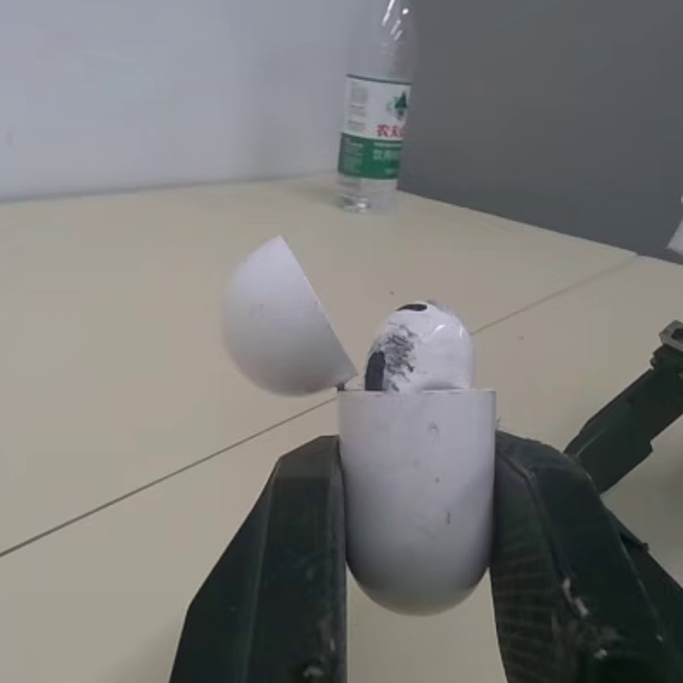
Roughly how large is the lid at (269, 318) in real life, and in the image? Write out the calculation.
Real span ≈ 2.1 cm
Edges: (241, 265), (309, 393)
Apparent span = sqrt((309 - 241)^2 + (393 - 265)^2) = 145 px
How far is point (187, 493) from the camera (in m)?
0.247
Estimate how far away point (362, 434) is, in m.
0.082
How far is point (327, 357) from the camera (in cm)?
9.4
